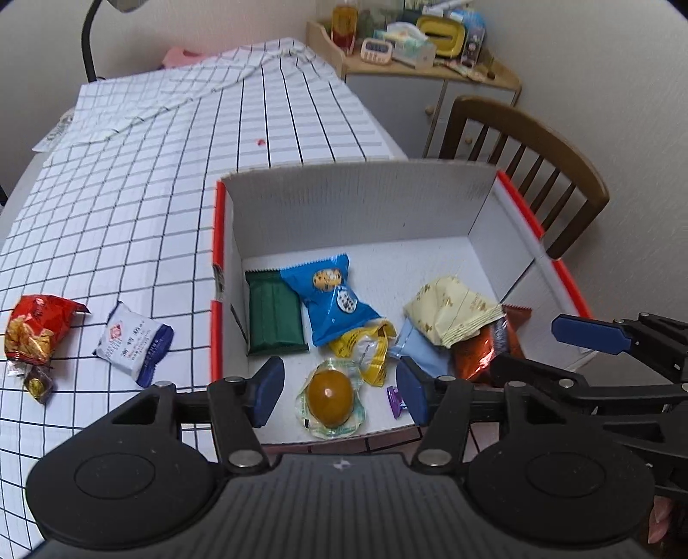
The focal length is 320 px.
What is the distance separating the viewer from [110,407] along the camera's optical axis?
229 mm

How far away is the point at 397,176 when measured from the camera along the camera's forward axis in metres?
0.286

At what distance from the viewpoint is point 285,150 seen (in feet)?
1.488

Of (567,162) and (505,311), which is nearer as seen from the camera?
(505,311)

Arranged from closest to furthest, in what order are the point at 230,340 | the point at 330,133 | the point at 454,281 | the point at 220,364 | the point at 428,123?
the point at 220,364
the point at 230,340
the point at 454,281
the point at 330,133
the point at 428,123

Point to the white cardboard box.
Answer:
(357, 202)

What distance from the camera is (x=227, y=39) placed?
2.300ft

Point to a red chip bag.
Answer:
(37, 327)

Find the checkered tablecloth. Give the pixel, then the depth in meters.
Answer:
[151, 181], 0.401 meters

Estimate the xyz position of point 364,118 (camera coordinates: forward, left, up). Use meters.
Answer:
(0.526, -0.043, 0.304)

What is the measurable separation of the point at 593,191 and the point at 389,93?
0.549m

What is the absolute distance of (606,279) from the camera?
2.193ft

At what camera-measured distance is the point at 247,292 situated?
302 mm

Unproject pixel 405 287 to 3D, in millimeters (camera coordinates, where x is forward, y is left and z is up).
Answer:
(330, -67, -1)

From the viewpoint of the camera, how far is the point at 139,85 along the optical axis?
0.574 meters

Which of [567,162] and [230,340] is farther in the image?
[567,162]

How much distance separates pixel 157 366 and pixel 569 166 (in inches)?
33.86

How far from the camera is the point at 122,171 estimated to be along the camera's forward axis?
414 mm

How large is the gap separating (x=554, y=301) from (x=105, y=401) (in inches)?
16.61

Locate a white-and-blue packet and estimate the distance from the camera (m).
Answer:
[136, 342], 0.253 m

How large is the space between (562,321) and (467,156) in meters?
0.797
